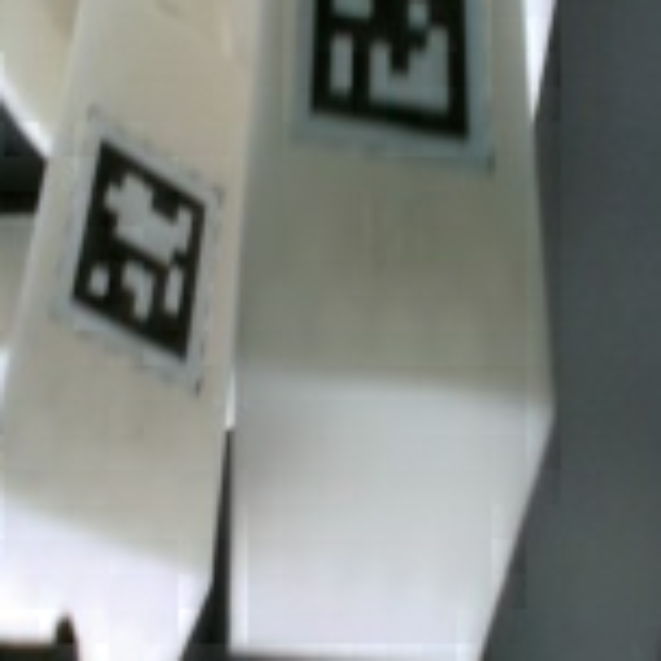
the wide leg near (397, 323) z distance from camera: 7.9 cm
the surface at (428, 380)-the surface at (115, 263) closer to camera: the surface at (428, 380)
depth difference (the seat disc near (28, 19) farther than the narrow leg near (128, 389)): 3.4 cm
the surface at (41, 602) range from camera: 11.4 cm
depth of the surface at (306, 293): 7.9 cm
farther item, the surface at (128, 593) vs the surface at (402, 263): the surface at (128, 593)
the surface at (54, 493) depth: 10.7 cm
